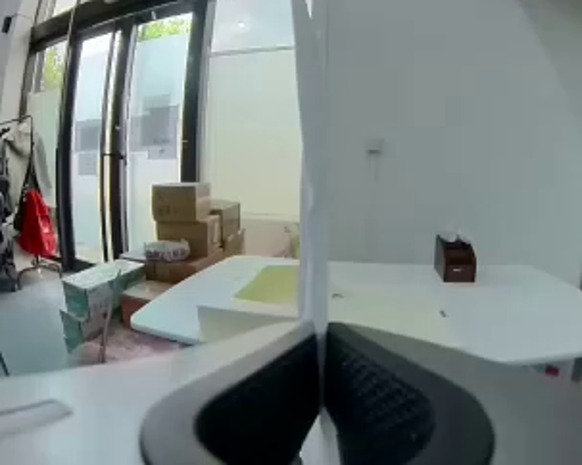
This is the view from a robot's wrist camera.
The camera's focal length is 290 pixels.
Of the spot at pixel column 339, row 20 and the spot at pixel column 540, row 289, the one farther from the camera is the spot at pixel column 339, row 20.
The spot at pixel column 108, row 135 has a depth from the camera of 2.30m.
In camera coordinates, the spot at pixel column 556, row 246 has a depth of 1.29m.
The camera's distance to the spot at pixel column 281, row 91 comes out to 1.85m.
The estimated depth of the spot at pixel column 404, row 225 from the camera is 1.51m.
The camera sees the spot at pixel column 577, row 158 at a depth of 1.15m.
